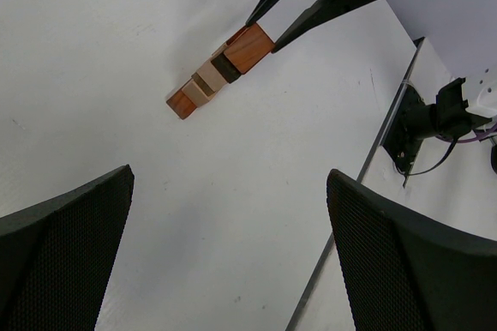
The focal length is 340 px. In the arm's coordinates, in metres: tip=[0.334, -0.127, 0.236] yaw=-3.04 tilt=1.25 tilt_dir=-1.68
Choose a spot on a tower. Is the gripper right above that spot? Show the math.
Tower: at (212, 80)
Where the gripper would land: (111, 208)
Offset right in the image: about 0.069 m
Offset up in the image: about 0.130 m
Image right, in the arm's axes = (cos(yaw), sin(yaw)) = (cos(-3.04), sin(-3.04)) = (-0.995, -0.101)
Image up, in the arm's axes = (-sin(yaw), cos(yaw)) = (0.101, -0.995)
Move = offset right * image right + offset up * image up = 0.069 * (-0.995, -0.101) + 0.130 * (0.101, -0.995) = (-0.056, -0.136) m
Target = tip + move = (0.334, -0.127) + (-0.056, -0.136) = (0.278, -0.263) m
Length of the move = sqrt((-0.056)^2 + (-0.136)^2) = 0.147 m
Lined up (within 0.02 m)? 0.147 >= 0.02, so no
